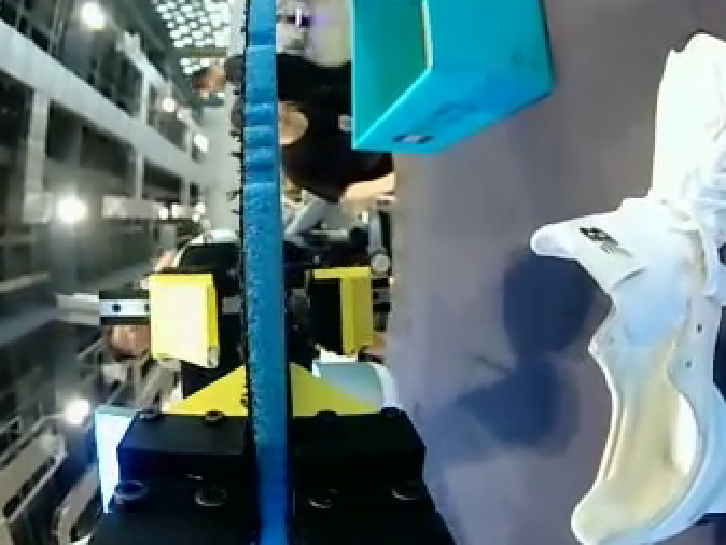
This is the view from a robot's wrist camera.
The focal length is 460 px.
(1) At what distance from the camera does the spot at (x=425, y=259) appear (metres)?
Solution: 0.802
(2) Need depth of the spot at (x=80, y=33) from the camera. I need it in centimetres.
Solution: 545.1
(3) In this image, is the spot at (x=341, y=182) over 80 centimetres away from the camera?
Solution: yes
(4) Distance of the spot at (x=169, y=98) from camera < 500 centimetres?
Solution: no
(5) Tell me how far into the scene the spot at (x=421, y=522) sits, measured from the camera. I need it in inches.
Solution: 2.7
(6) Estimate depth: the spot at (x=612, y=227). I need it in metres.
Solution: 0.173
